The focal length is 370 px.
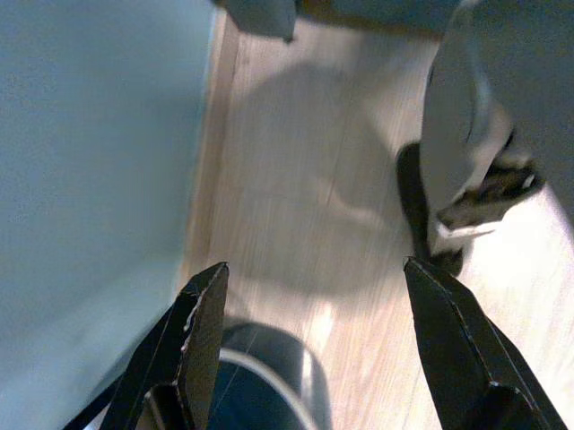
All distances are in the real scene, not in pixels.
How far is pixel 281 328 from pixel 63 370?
1.056 ft

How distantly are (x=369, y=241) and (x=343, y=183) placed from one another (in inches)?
3.78

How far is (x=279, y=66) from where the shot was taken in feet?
1.790

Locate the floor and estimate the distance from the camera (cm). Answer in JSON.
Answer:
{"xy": [305, 206], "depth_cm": 56.0}

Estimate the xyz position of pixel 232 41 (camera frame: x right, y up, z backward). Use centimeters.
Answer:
(-7.7, 23.6, -49.4)

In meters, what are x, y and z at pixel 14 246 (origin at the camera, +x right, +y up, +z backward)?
(-0.184, -0.022, -0.241)

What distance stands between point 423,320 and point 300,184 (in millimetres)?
465

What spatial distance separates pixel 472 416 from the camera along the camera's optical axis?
0.244ft

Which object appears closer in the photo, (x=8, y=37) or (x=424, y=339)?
(x=424, y=339)

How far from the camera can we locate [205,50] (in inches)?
17.65

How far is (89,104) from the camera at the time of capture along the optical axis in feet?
0.900

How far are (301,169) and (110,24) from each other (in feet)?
1.084

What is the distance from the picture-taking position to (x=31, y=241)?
0.253 meters

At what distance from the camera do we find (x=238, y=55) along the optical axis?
0.519 meters

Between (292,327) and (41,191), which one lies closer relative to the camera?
(41,191)

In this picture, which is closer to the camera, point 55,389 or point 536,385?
point 536,385

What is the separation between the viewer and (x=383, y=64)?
20.17 inches

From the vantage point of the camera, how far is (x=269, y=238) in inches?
22.66
